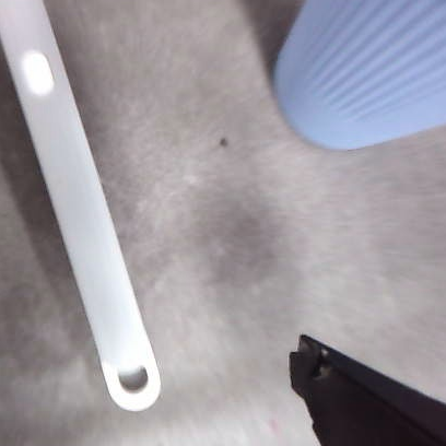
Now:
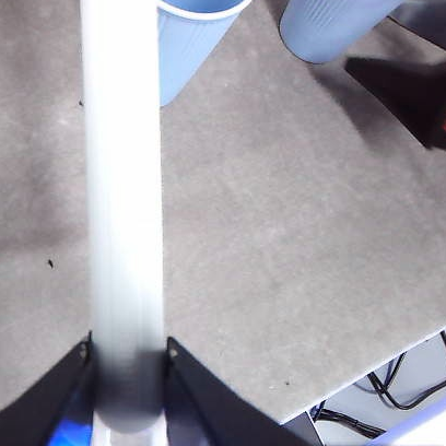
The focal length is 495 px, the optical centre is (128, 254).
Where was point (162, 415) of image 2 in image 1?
moved
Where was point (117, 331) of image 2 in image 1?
moved
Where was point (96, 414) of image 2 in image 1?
moved
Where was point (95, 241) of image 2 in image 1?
moved
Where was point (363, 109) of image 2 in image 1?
out of view
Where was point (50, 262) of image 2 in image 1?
out of view
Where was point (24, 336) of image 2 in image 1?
out of view
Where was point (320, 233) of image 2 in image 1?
out of view
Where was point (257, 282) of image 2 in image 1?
out of view
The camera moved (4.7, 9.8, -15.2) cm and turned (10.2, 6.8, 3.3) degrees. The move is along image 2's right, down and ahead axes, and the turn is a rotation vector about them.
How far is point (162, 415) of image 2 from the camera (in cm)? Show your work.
In image 1: it moved, so can't triangulate
Depth ~ 12.2 cm
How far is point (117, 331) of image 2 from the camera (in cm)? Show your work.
In image 1: it moved, so can't triangulate
Depth ~ 11.6 cm
